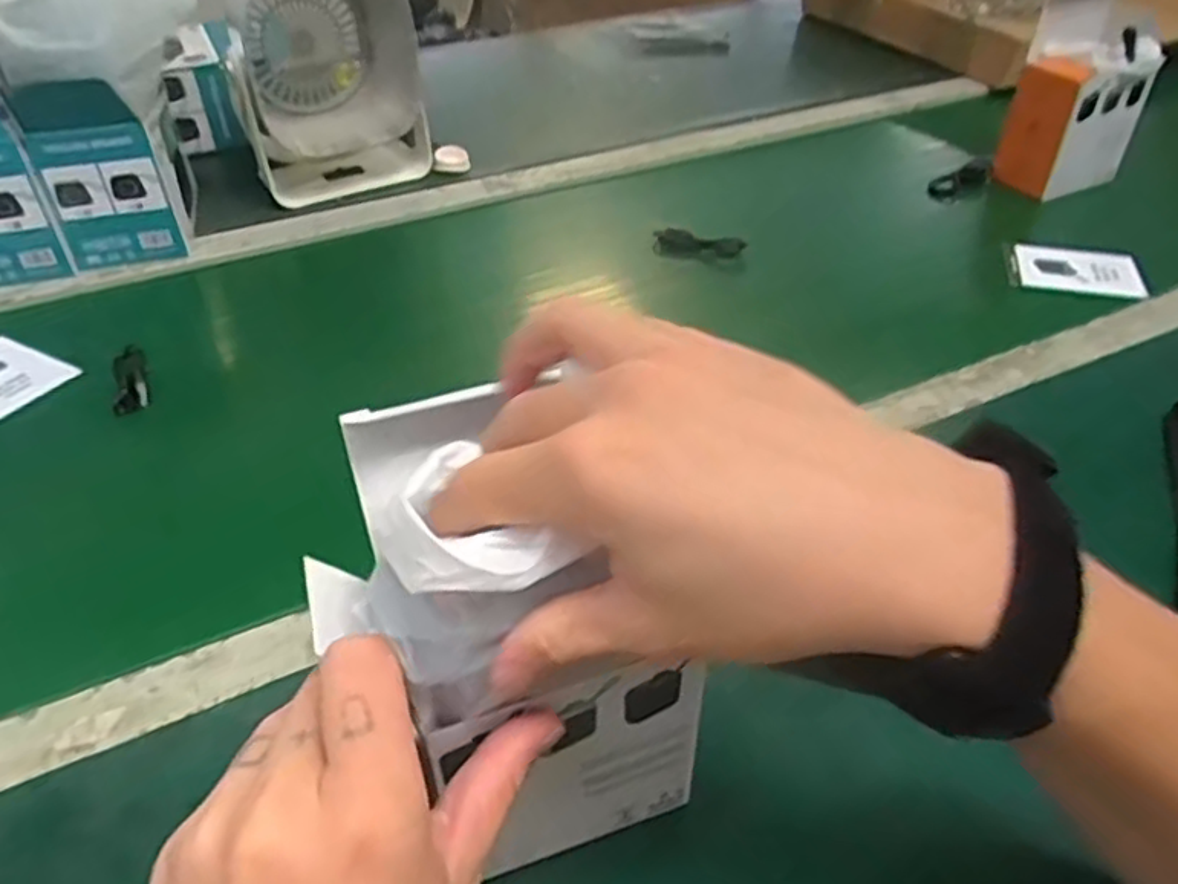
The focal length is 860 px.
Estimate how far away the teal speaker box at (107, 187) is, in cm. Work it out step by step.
Edge pixels: (0, 185), (192, 185)
Physical span ≈ 15.3 cm
Span in pixels = 192 − 0 = 192 px
Distance from the camera = focal length × physical span / span in pixels = 860 × 15.3 / 192 = 68.5 cm
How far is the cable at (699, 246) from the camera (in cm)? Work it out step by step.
Edge pixels: (653, 233), (747, 247)
Physical span ≈ 8.2 cm
Span in pixels = √((747 − 653)² + (247 − 233)²) = 95 px
Distance from the camera = focal length × physical span / span in pixels = 860 × 8.2 / 95 = 74.2 cm
